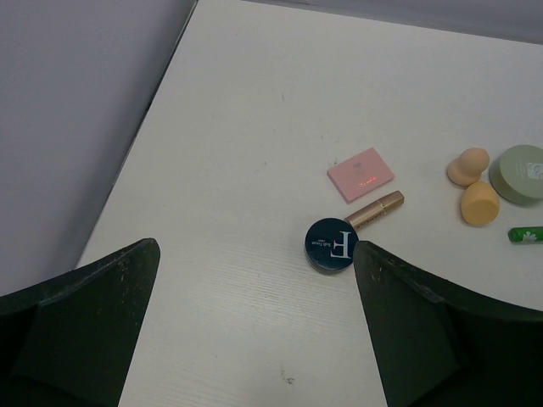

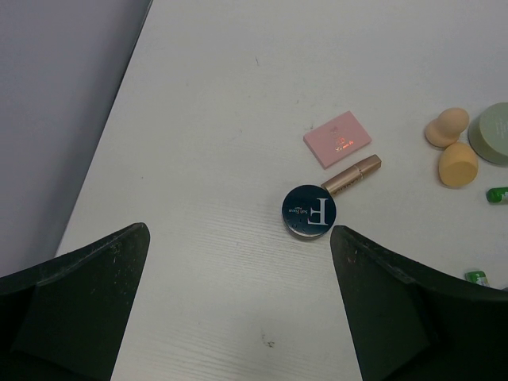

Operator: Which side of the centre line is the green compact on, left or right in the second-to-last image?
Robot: right
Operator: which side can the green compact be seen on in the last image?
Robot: right
